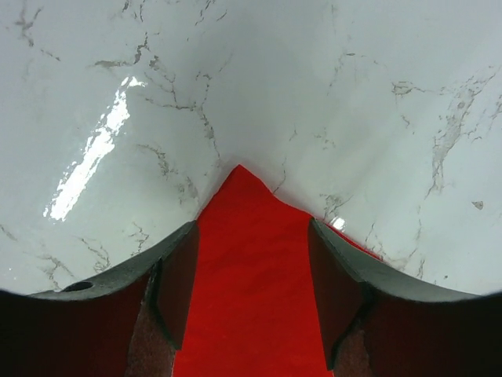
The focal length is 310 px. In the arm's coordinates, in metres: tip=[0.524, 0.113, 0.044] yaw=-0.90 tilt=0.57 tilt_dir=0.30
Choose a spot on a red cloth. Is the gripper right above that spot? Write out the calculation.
Red cloth: pixel (253, 323)
Spot straight below the gripper: (242, 208)
Offset right in the picture ≈ 0.006 m
Offset up in the picture ≈ -0.088 m
Picture right, in the arm's axes = (cos(yaw), sin(yaw)) = (cos(-0.90), sin(-0.90)) = (0.622, -0.783)
Picture up, in the arm's axes = (-sin(yaw), cos(yaw)) = (0.783, 0.622)
Move = offset right × picture right + offset up × picture up = 0.006 × (0.622, -0.783) + (-0.088) × (0.783, 0.622) = (-0.065, -0.059) m
New position = tip + move = (0.524, 0.113) + (-0.065, -0.059) = (0.459, 0.054) m
Length of the move = √((-0.065)² + (-0.059)²) = 0.088 m
Lined up (within 0.02 m)? 0.088 ≥ 0.02, so no
